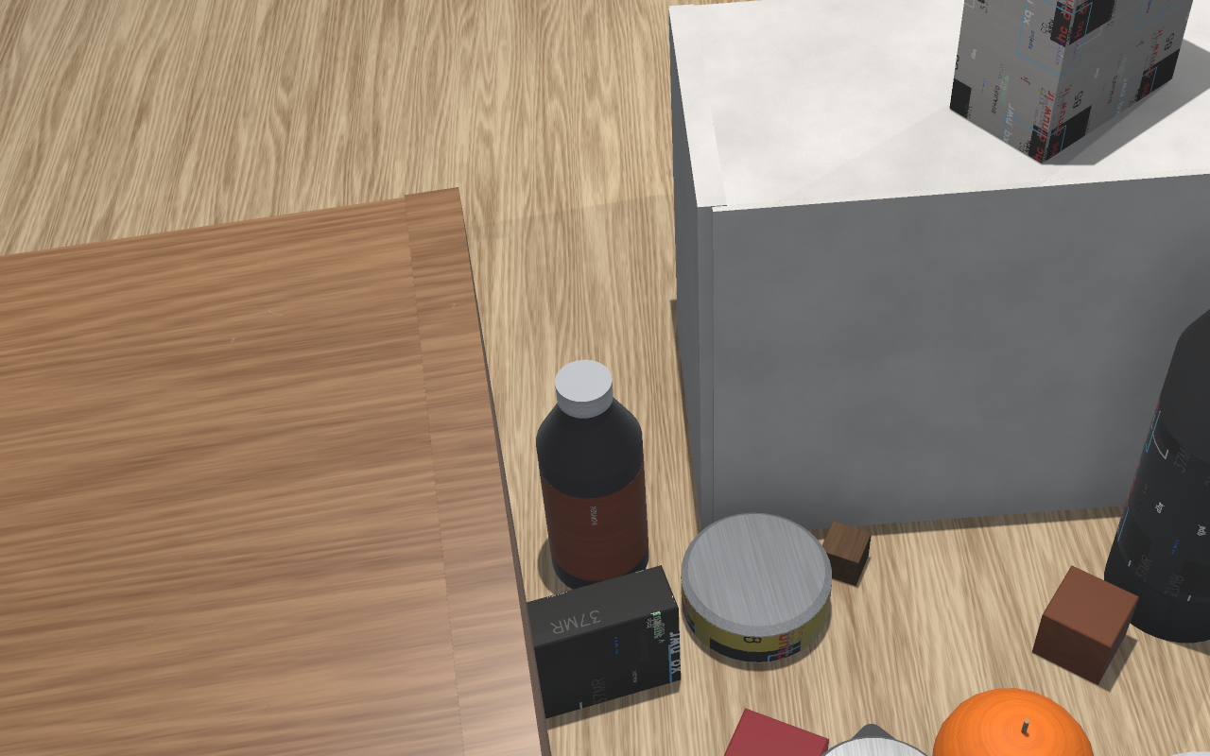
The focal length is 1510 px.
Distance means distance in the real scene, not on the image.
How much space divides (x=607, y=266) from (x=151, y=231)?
0.346 m

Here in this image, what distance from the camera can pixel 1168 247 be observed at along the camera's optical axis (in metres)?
0.754

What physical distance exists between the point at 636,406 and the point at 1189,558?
353mm

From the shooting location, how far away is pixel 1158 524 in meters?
0.790

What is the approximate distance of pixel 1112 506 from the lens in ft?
2.982

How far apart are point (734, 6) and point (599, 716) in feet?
1.311

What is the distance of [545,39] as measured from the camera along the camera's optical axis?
1.271 metres

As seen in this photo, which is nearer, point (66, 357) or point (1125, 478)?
point (66, 357)

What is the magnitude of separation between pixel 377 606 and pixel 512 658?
0.129ft

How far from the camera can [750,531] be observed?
0.868m

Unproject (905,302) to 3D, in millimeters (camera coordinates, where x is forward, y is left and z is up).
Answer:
(773, -154, 38)

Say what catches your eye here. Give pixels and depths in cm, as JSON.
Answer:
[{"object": "bottle", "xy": [592, 479], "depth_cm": 80.7}, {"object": "cube", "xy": [847, 551], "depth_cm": 86.9}]

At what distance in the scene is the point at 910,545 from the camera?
2.946 feet

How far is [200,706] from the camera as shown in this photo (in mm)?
369

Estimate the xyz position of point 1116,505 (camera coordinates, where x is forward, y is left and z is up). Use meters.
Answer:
(0.908, -0.308, -0.076)

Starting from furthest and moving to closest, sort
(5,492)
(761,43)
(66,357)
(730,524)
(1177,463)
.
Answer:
(730,524) → (761,43) → (1177,463) → (66,357) → (5,492)

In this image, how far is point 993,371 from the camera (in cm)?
81.5

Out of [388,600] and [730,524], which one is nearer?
[388,600]
